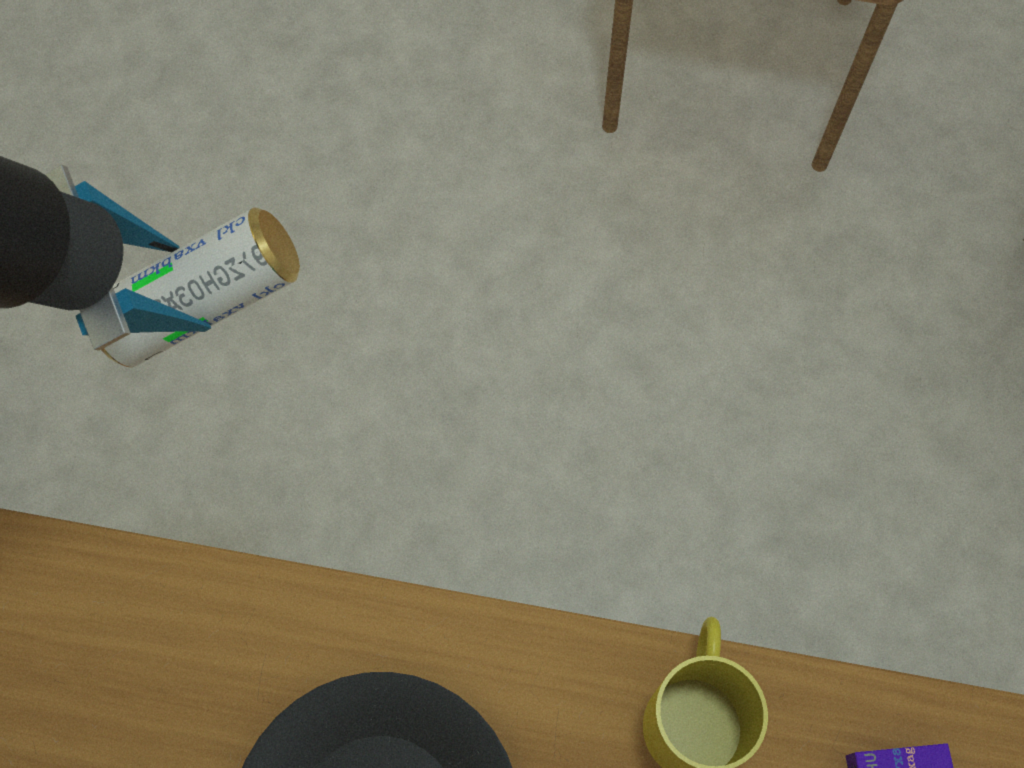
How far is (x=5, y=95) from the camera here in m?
2.135

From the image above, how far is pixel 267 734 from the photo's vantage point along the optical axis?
0.886m

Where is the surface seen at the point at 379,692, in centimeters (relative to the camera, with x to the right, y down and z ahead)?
(-10.3, 24.1, 90.0)

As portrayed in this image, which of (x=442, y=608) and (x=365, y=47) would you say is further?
(x=365, y=47)

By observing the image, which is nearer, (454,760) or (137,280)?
(137,280)

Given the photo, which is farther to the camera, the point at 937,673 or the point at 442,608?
the point at 937,673

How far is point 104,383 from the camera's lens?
1910 mm

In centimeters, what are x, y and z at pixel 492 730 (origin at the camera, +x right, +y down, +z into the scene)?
(-1.5, 26.6, 88.5)

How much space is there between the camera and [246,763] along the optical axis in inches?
34.55

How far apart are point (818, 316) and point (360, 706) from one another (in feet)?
4.181

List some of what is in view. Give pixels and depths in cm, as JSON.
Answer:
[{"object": "can", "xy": [211, 279], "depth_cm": 71.8}]

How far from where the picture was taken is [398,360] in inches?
75.59

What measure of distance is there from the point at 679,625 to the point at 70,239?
1333 millimetres

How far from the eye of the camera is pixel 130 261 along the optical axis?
6.554 ft

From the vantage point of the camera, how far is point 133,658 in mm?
927

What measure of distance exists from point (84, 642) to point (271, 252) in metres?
0.413

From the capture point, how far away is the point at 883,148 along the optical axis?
206.9 cm

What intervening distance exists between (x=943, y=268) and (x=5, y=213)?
1747 millimetres
